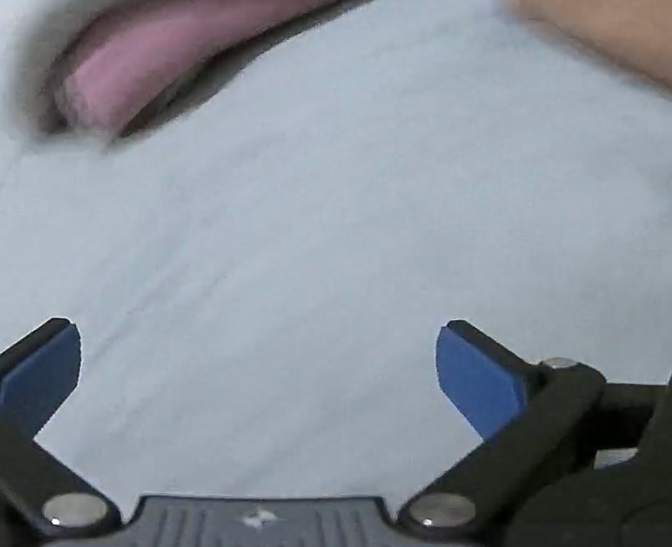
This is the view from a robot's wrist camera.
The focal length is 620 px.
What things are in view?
A black gripper with blue pads, a pale cloth surface, a rolled or folded pink item, and a blurry tan shape are in view.
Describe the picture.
An open black gripper with blue pads is over a pale cloth surface, with a blurry pink item at the top left and a tan shape at the top right.
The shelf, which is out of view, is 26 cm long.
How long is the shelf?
The shelf is 26 cm long.
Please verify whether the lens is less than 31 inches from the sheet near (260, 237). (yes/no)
Yes
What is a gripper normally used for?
A gripper is normally used for grasping and holding objects.
